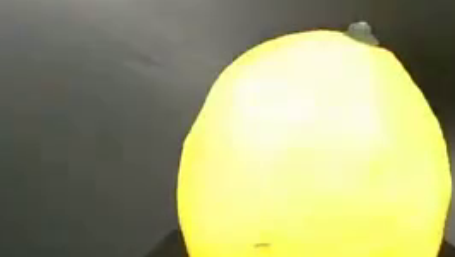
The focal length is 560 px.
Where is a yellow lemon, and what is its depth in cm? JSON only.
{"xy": [315, 179], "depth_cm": 8.4}
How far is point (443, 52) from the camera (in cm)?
16.4
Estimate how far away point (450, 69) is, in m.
0.17
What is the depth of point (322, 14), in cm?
17.3
